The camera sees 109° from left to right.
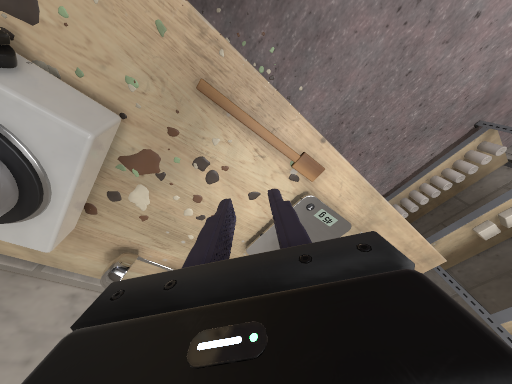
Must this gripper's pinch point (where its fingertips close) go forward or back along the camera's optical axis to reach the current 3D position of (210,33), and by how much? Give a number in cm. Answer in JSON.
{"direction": "forward", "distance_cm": 4.8}

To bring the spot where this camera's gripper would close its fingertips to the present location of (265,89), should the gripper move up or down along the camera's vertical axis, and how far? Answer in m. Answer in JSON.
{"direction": "up", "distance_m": 0.166}

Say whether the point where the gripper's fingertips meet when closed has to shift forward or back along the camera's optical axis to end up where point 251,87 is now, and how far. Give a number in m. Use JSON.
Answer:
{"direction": "forward", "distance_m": 0.085}

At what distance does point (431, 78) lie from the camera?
110.6 centimetres

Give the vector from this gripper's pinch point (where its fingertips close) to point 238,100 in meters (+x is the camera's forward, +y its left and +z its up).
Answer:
(0.093, 0.022, 0.152)

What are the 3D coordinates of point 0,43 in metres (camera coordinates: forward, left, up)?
(0.191, 0.266, 0.154)

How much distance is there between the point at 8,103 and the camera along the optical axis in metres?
0.192

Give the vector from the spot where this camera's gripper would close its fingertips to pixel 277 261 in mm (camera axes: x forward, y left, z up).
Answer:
(-118, -12, -13)

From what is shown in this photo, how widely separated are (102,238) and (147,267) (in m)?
0.130

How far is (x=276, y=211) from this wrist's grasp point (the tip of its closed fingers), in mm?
57

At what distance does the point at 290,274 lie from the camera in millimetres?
60

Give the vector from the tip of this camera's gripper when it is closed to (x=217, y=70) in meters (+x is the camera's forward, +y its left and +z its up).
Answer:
(0.070, 0.049, 0.182)

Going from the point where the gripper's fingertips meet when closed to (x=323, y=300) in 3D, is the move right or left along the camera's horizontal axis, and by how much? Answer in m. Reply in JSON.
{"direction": "right", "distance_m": 0.022}

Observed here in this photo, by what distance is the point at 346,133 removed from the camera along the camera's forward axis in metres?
1.247

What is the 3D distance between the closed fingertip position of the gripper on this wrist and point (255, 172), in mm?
173

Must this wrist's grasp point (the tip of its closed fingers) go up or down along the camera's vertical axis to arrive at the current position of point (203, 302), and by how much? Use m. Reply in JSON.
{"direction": "down", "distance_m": 0.022}

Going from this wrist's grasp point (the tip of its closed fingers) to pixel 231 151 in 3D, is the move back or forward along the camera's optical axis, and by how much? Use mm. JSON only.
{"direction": "forward", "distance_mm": 137}

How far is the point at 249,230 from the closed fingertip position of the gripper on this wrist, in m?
0.263

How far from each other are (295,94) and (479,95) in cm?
122.3

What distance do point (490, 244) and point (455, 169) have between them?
1.802 ft
